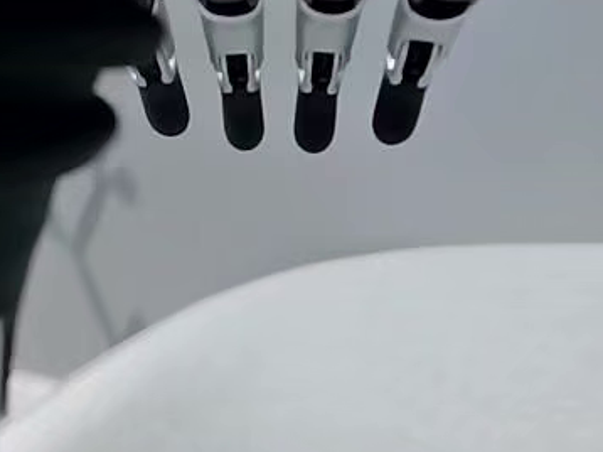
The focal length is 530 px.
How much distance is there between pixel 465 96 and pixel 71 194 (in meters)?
0.496

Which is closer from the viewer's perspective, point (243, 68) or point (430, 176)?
point (243, 68)

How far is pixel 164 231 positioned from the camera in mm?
668

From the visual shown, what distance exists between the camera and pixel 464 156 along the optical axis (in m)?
0.516

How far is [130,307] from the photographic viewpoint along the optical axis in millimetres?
744

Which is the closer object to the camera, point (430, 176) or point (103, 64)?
point (103, 64)

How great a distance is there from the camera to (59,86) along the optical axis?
56mm

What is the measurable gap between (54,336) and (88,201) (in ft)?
0.882

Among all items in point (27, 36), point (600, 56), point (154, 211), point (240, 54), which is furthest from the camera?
point (154, 211)

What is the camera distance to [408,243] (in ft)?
1.885

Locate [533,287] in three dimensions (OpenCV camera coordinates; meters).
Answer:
(0.207, 0.055, 0.499)

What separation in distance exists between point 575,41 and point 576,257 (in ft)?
0.626

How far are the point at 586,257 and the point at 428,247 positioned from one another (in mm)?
140

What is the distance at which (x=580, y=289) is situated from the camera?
1.603ft

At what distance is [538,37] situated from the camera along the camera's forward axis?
45.9 centimetres

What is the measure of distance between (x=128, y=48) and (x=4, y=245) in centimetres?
2.8

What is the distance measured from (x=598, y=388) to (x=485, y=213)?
180 mm

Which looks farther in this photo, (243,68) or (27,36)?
(243,68)

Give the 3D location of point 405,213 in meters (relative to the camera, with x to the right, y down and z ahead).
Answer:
(0.106, -0.013, 0.560)

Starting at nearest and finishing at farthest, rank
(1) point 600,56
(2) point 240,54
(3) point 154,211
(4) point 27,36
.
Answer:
(4) point 27,36 < (2) point 240,54 < (1) point 600,56 < (3) point 154,211

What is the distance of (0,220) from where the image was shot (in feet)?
0.192

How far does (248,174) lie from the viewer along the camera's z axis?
1.950 ft

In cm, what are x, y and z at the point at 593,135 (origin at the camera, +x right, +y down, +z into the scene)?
(24.9, -7.7, 47.8)
